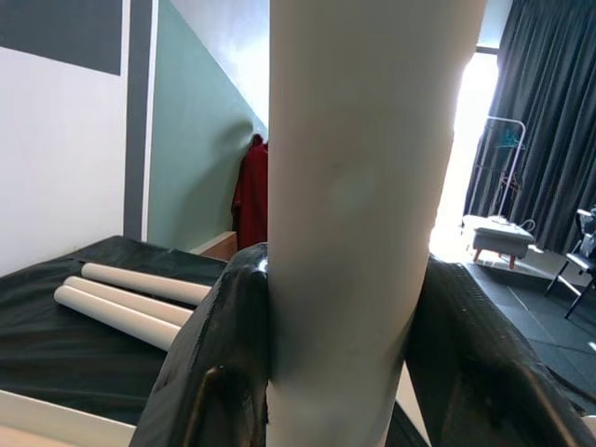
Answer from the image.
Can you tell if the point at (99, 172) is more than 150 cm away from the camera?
no
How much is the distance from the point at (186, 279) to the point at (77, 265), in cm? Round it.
around 22 cm
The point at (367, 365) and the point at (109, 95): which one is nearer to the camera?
the point at (367, 365)
